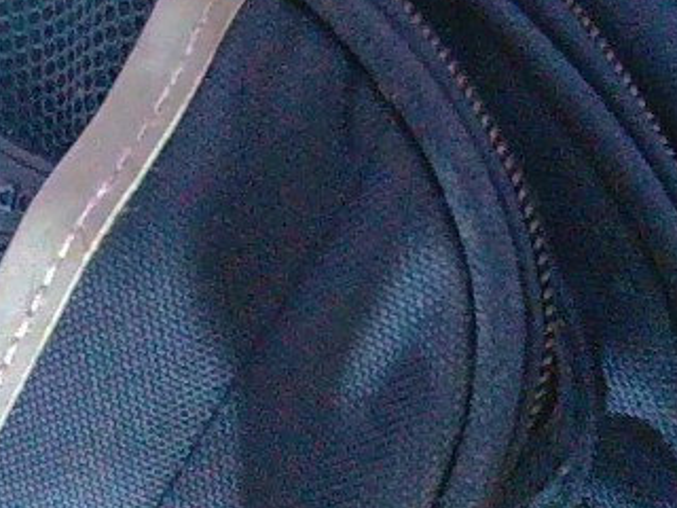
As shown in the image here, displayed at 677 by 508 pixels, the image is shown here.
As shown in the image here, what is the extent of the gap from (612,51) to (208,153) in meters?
0.061

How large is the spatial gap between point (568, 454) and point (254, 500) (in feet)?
0.136

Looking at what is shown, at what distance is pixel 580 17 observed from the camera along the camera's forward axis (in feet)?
0.386

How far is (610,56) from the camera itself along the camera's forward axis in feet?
0.386

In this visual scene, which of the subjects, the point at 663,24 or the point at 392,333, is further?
the point at 663,24

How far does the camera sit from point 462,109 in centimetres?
9.9

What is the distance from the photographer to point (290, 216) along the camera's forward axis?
0.341 feet

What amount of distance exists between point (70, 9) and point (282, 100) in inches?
1.19

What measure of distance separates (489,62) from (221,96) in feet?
0.120

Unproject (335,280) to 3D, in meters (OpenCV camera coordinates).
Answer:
(0.000, 0.003, 0.100)

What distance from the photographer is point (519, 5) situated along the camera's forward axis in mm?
116

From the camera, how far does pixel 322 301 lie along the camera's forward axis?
3.96 inches

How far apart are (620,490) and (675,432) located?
1.1 cm

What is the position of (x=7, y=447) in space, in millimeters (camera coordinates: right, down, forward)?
(-43, 25, 106)

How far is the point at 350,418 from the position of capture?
3.72 inches

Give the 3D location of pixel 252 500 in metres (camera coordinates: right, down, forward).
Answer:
(-0.010, 0.030, 0.098)

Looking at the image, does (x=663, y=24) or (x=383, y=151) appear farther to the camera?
(x=663, y=24)

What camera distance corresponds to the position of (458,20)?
112mm

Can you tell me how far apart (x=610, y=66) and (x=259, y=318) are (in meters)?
0.060

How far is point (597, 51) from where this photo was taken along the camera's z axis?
0.379ft
